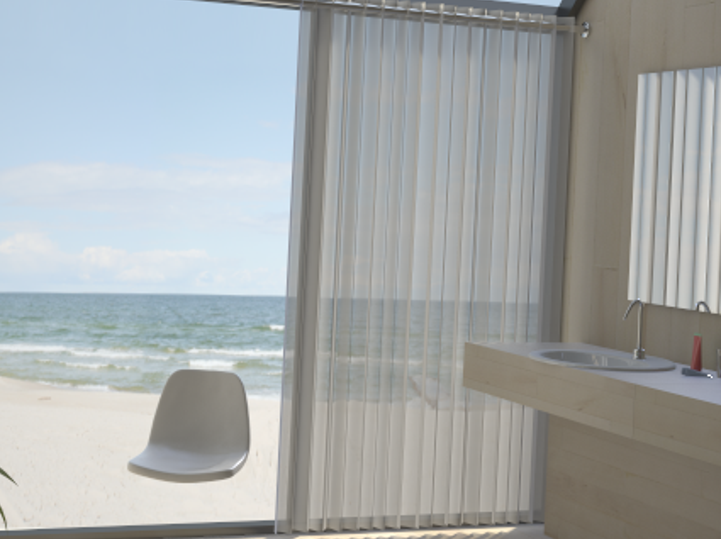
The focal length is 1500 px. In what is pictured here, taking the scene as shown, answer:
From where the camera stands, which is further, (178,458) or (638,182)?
(638,182)

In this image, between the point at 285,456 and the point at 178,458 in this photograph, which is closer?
the point at 178,458

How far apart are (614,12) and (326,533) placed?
7.73ft

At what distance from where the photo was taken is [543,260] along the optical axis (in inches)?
241

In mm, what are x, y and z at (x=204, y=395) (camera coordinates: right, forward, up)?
(-564, 5444, -453)

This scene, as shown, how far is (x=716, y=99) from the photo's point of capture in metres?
5.30

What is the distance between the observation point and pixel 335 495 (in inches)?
232

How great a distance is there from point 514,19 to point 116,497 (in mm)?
10971

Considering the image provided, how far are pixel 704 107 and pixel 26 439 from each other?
11573mm

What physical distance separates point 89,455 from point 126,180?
2911 mm

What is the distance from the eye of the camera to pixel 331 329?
580 cm

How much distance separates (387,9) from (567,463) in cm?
192

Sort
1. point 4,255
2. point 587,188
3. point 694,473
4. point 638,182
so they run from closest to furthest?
point 694,473 → point 638,182 → point 587,188 → point 4,255

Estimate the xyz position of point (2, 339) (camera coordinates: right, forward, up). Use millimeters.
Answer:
(-3707, 15548, -725)

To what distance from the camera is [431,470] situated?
6.00 m

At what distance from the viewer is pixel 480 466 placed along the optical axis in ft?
19.9

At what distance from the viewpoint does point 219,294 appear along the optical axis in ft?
52.6

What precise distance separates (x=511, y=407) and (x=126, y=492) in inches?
412

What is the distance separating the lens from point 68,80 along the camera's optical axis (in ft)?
51.0

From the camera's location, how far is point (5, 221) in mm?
15476

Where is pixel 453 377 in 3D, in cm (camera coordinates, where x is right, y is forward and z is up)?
(37, 601, -42)

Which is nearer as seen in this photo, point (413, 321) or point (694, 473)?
point (694, 473)

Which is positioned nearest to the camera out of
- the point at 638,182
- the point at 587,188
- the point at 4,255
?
the point at 638,182
